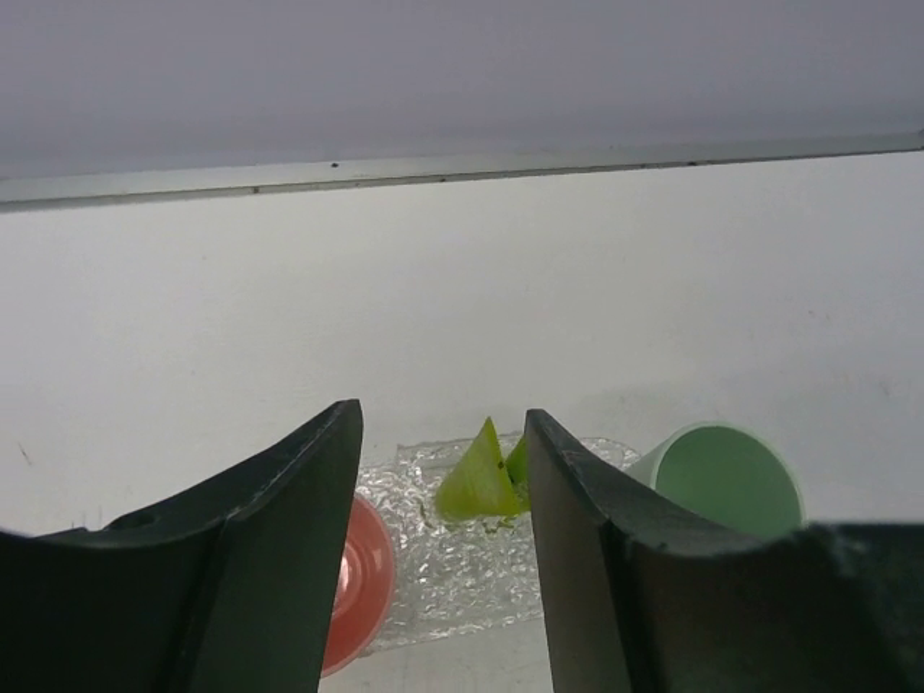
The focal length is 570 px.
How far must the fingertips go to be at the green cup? 26.4 centimetres, roughly.
